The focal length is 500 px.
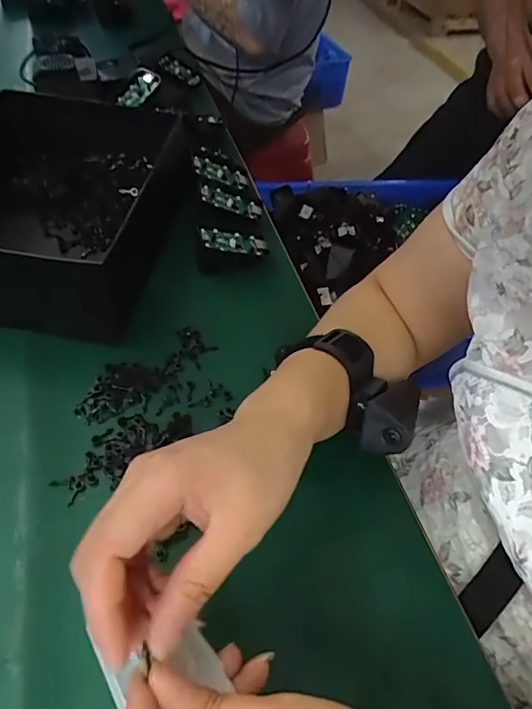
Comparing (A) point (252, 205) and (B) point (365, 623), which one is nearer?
(B) point (365, 623)

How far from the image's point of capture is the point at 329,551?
30.4cm

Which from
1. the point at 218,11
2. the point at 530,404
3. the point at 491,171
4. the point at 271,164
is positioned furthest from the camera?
the point at 271,164

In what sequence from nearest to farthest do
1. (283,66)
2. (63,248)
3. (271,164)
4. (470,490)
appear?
(470,490) < (63,248) < (283,66) < (271,164)

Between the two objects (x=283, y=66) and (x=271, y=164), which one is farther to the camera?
(x=271, y=164)

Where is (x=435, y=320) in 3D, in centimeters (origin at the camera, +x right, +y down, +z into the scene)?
(12.3, -2.4, 36.2)

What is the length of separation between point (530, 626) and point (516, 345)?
0.568ft

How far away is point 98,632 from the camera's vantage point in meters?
0.189

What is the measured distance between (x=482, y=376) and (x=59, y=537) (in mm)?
266

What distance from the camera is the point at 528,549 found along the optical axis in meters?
0.240

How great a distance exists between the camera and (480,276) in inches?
11.08

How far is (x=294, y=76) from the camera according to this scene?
2.860 ft

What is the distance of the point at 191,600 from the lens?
207 millimetres

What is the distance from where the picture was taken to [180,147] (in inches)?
18.97

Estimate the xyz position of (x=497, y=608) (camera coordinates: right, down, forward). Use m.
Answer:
(0.143, 0.157, 0.307)

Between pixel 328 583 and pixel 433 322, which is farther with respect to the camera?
pixel 433 322

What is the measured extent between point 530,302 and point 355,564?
0.596ft

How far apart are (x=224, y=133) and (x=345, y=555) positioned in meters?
0.491

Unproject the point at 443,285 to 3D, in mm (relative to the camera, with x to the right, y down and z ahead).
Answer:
(124, -48, 348)

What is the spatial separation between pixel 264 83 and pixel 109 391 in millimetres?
687

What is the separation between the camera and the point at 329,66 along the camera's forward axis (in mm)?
1226

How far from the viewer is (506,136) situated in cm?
27.1

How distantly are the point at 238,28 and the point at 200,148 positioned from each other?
13.19 inches
